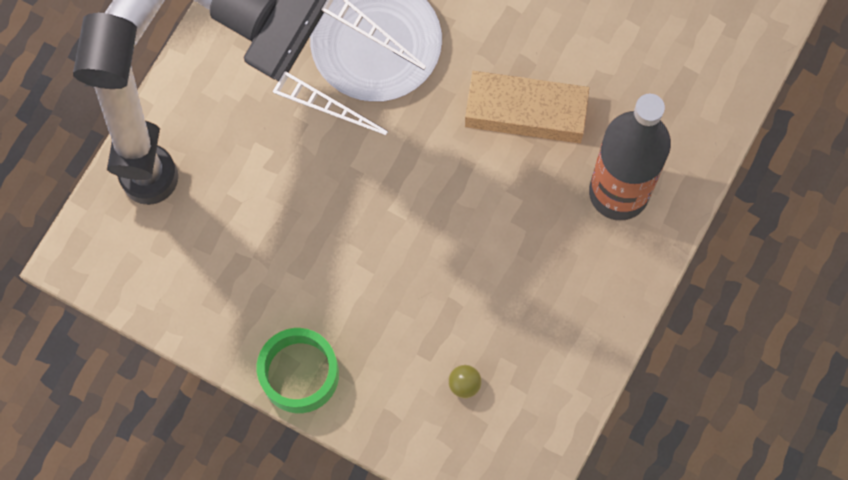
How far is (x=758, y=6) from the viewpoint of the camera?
205.5cm

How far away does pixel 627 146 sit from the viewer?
1.774 m

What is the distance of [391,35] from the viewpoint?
2045mm

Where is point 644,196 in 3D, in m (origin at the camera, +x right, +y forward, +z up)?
(0.260, 1.900, 0.051)

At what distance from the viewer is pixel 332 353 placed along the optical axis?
1.891m

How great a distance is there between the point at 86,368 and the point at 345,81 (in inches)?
35.15

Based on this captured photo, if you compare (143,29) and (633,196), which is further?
(633,196)

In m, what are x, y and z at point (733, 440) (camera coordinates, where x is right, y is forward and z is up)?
(0.504, 2.622, -0.326)

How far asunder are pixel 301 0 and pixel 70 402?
122.8 centimetres

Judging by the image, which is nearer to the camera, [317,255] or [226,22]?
[226,22]

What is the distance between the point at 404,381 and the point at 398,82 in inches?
14.89

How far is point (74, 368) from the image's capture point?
2663 millimetres

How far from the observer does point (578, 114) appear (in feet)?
6.486

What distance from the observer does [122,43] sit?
157.4cm

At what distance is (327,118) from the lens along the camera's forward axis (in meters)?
2.020

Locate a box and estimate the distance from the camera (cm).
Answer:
(526, 107), 198.0 cm

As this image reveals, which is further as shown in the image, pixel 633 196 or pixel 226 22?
pixel 633 196

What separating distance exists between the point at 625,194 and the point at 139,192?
58.7 centimetres
